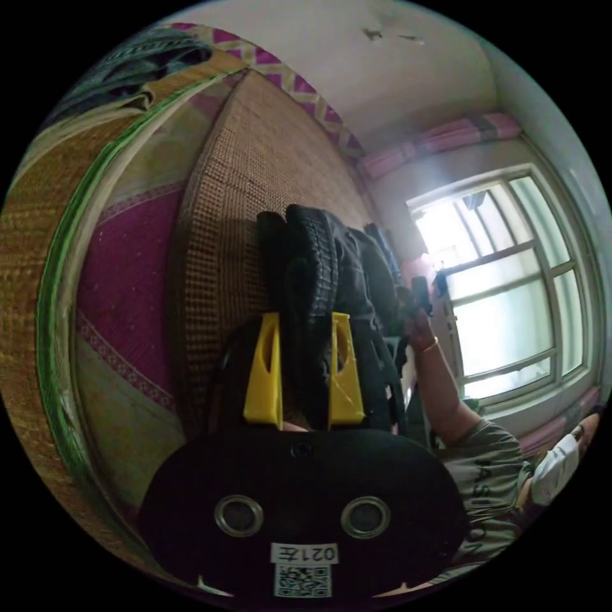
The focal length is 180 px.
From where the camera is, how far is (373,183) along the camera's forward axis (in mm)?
1581

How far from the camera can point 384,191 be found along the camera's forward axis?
5.082 feet

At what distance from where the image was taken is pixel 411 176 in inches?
53.48

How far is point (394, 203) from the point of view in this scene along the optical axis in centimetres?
152.1

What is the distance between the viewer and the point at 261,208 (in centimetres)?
22.6

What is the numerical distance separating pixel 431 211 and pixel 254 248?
2.039m

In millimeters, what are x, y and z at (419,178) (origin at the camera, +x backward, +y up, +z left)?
(-1321, 1339, -1110)

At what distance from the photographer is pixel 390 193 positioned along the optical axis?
1.521m

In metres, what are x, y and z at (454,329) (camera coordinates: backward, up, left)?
(-1.317, -0.173, -1.325)

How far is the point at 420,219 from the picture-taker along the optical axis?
1.496m

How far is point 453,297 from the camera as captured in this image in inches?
55.19

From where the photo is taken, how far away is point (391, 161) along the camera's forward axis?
1.343 m

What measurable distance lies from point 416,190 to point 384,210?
412 mm

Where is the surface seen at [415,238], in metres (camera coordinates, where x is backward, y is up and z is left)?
(-1.484, 0.703, -1.024)
